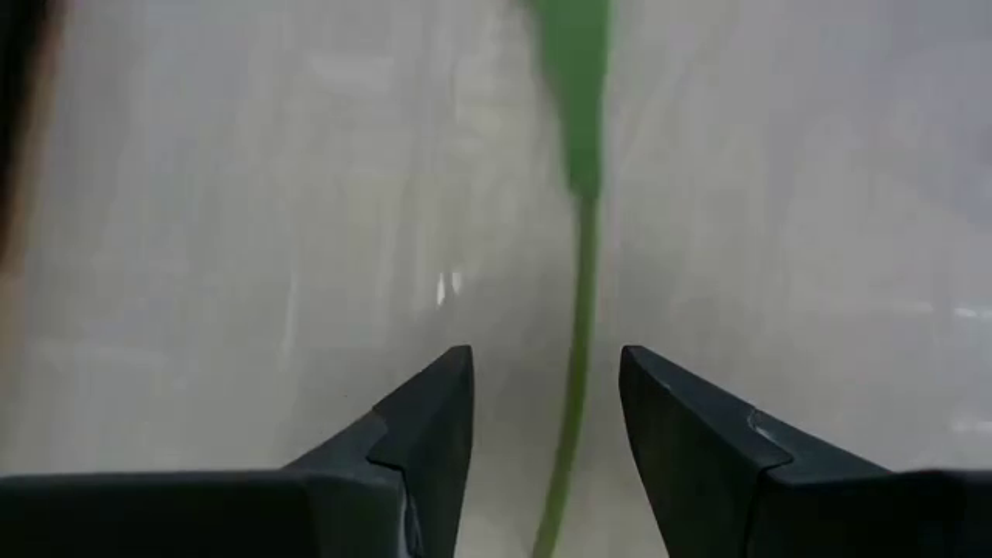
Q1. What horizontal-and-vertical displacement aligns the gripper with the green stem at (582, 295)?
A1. 0.010 m to the right, then 0.011 m up.

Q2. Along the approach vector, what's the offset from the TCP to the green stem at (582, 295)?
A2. About 0.018 m.

